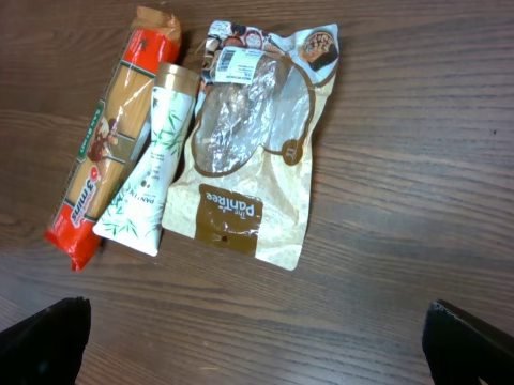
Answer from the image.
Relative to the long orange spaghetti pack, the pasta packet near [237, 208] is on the right in the image.
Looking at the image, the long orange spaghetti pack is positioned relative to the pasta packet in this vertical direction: up.
